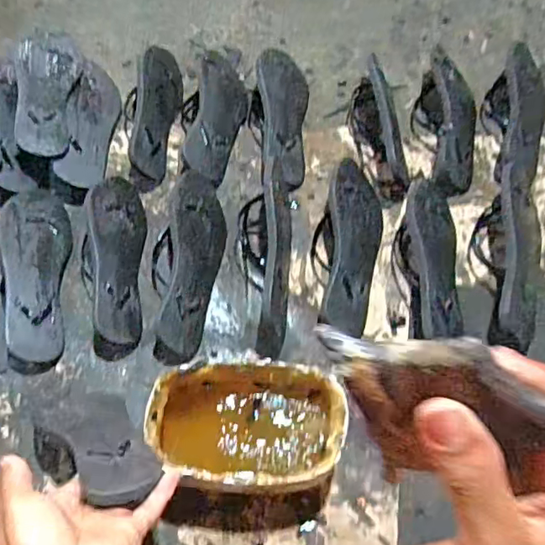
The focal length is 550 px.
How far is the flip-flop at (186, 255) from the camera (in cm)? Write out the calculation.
Edges: (207, 177), (161, 361)
Physical size ≈ 24.0 cm
Size in pixels = √((207 - 161)² + (361 - 177)²) = 190 px
Depth = focal length · physical size / size in pixels = 550 · 24.0 / 190 = 69.5 cm
